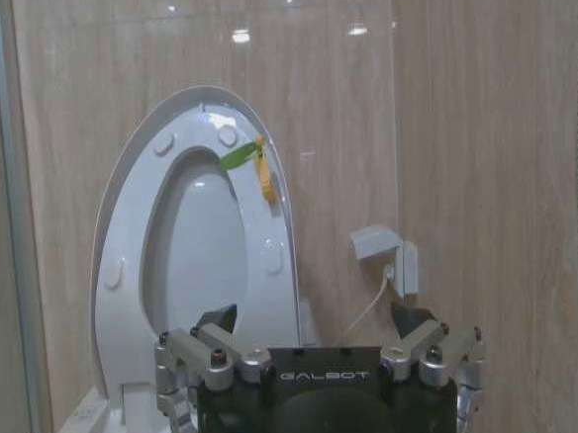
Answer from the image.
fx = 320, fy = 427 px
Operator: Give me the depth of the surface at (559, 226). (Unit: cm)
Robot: 35.1 cm
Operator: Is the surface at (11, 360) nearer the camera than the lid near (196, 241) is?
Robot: No
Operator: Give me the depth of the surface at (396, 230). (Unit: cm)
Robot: 94.0 cm
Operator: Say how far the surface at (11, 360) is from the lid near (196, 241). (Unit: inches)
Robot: 28.0 in
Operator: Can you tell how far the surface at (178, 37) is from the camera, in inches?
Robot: 35.9 in
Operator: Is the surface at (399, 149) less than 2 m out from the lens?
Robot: Yes
